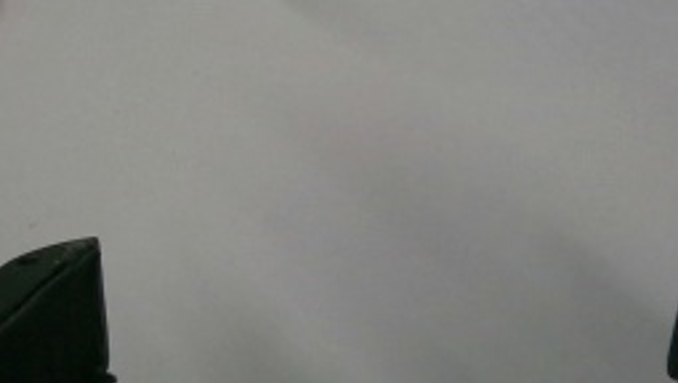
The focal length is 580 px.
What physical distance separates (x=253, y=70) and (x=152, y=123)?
0.039 m

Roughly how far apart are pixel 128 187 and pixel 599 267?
0.137m

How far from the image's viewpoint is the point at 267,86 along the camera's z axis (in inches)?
7.82

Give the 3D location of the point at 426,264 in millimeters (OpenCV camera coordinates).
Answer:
(23, 19, 153)

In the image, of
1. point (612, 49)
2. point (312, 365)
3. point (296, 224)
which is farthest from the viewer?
point (612, 49)

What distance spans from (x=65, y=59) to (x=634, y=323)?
0.685 ft

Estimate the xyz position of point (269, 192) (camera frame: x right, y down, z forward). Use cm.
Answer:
(-2.1, 0.1, 17.2)

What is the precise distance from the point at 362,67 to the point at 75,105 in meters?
0.102

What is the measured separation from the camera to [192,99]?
198mm

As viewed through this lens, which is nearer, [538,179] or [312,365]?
[312,365]

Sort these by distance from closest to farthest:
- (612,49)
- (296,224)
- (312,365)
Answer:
(312,365), (296,224), (612,49)

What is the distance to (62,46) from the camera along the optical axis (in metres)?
0.224

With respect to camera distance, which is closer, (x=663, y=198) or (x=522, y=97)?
(x=663, y=198)

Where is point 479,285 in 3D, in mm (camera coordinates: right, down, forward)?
(36, 24, 148)

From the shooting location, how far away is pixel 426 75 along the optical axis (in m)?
0.193

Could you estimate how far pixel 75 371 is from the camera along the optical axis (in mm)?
76

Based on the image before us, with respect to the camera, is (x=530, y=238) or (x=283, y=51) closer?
(x=530, y=238)

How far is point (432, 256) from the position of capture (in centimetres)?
15.4

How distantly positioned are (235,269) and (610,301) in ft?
0.316

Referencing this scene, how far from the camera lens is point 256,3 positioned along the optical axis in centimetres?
22.6

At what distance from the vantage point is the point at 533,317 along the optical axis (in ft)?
0.463

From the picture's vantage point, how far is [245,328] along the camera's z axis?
0.147 m

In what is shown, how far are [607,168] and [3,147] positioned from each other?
0.633ft
